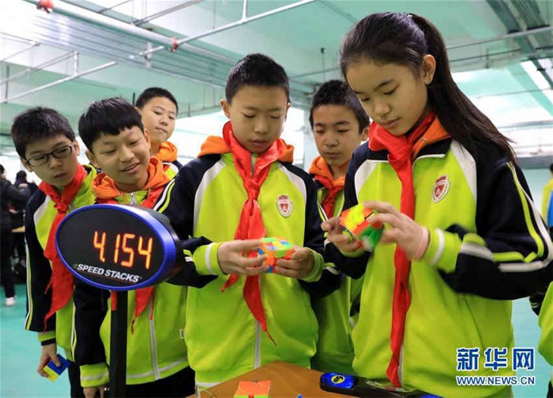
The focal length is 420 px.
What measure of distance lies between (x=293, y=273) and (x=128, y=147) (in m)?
0.81

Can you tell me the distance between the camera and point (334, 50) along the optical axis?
7.07m

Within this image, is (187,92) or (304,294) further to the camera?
(187,92)

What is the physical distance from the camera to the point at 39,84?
832 cm

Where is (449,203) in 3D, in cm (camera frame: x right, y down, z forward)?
(40, 1, 96)

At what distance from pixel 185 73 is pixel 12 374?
3.94 m

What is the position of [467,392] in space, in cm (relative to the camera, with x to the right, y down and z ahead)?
(43, 44, 95)

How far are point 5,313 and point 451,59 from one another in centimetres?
687

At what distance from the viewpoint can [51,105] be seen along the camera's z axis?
8711 millimetres

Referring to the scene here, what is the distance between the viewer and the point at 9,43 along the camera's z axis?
618cm

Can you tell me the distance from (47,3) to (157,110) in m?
1.77

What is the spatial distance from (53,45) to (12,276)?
10.2ft

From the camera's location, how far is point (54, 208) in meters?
1.70

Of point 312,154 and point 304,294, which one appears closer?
point 304,294

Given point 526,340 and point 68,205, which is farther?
point 526,340

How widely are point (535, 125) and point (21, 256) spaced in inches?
392

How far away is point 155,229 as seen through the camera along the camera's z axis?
0.71 m

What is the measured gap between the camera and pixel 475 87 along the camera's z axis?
841cm

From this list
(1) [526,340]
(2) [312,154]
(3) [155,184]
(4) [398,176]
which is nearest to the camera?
(4) [398,176]

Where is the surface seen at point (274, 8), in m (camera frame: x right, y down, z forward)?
(-0.03, -2.44, 5.36)

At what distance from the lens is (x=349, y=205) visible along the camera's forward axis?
120cm

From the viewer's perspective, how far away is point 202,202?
1264 mm

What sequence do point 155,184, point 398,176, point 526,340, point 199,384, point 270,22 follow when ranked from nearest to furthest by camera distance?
1. point 398,176
2. point 199,384
3. point 155,184
4. point 526,340
5. point 270,22
